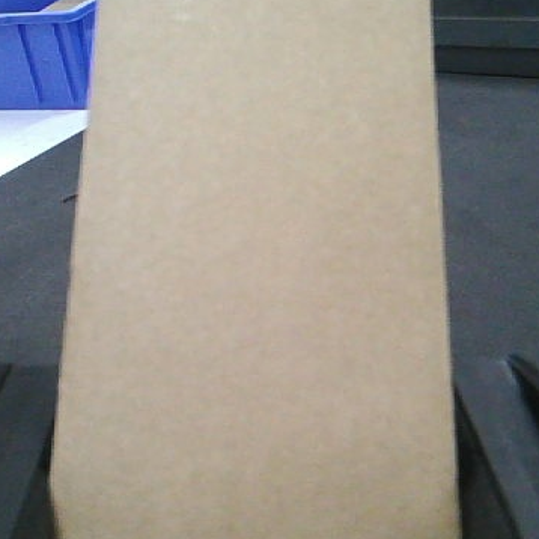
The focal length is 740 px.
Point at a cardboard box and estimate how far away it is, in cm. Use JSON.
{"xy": [255, 247], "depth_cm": 8.6}
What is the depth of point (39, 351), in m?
0.61
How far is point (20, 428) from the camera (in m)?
0.09
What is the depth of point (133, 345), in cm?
8.5
